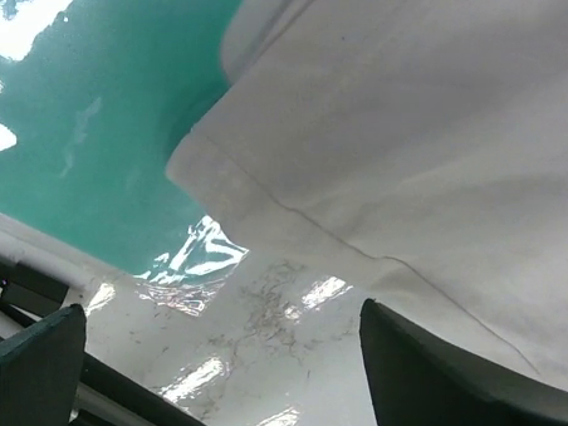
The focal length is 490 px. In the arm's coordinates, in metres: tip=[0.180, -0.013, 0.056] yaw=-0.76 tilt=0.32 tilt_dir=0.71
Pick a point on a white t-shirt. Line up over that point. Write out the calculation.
White t-shirt: pixel (417, 146)
Going straight down, the gripper lands at: (216, 233)
Gap right in the picture ≈ 0.071 m
Gap up in the picture ≈ 0.036 m
Picture right, in the arm's axes = (cos(yaw), sin(yaw)) = (cos(-0.76), sin(-0.76)) = (0.725, -0.689)
Picture up, in the arm's axes = (-sin(yaw), cos(yaw)) = (0.689, 0.725)
Move = gap right × picture right + gap up × picture up = 0.071 × (0.725, -0.689) + 0.036 × (0.689, 0.725) = (0.076, -0.023) m
Target = tip + move = (0.180, -0.013) + (0.076, -0.023) = (0.256, -0.036) m
Length of the move = √(0.076² + (-0.023)²) = 0.079 m
Lined up already (within 0.02 m)? 0.079 ≥ 0.02, so no
